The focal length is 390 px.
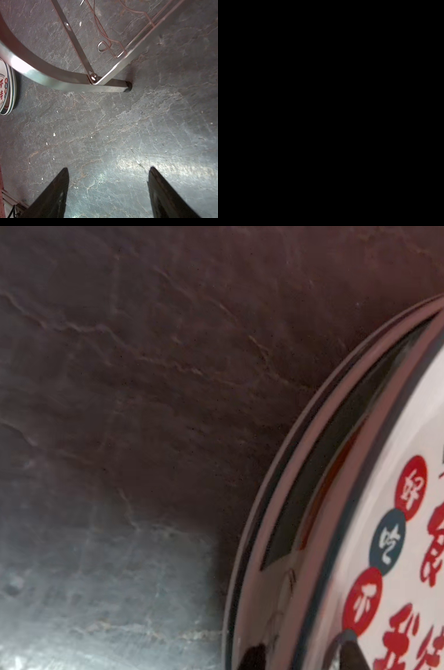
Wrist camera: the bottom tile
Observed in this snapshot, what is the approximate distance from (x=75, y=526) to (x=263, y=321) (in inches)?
2.93

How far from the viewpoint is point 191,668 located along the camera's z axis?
0.136m

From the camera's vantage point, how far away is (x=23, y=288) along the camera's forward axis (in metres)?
0.098

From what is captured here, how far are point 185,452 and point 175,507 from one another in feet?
0.052

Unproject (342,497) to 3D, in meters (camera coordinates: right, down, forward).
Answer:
(0.023, 0.009, 0.072)

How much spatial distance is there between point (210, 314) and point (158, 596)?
0.080 metres

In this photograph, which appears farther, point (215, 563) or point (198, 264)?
point (215, 563)

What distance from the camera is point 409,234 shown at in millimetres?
128

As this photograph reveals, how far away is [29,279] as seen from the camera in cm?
9.8

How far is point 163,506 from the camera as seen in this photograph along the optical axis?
0.120 metres

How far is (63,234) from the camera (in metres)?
0.098

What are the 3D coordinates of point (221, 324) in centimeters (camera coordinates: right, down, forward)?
(0.1, -3.3, 11.4)

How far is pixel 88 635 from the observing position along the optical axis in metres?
0.121

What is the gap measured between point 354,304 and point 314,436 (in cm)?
6.1

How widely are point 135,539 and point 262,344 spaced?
2.56 inches

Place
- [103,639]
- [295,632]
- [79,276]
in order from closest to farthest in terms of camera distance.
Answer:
[295,632]
[79,276]
[103,639]

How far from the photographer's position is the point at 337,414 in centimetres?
9.0

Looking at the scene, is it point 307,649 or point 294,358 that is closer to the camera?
point 307,649

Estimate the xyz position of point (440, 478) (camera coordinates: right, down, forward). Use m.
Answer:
(0.079, 0.011, 0.128)

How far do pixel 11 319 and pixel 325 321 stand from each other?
85mm

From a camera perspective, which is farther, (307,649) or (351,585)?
(351,585)

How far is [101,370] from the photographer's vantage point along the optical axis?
0.107 m

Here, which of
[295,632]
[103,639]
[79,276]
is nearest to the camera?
[295,632]
